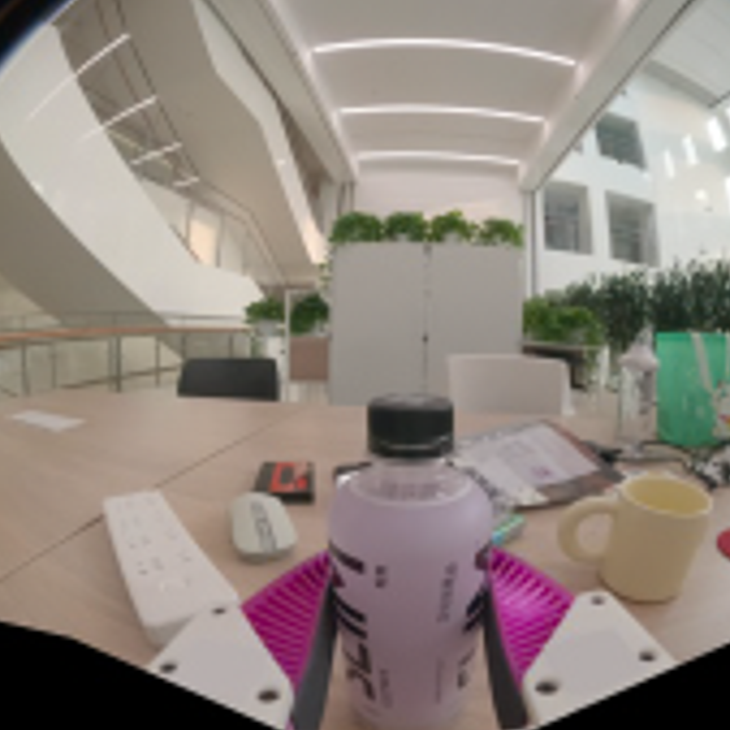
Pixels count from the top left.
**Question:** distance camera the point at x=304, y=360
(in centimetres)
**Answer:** 322.3 cm

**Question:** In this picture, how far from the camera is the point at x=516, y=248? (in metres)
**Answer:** 2.817 m

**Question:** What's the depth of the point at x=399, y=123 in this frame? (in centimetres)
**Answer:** 618.7 cm

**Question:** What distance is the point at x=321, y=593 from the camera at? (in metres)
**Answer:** 0.101 m

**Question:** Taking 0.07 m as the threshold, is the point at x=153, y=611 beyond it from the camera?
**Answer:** yes

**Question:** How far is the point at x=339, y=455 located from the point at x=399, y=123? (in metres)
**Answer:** 7.417 m

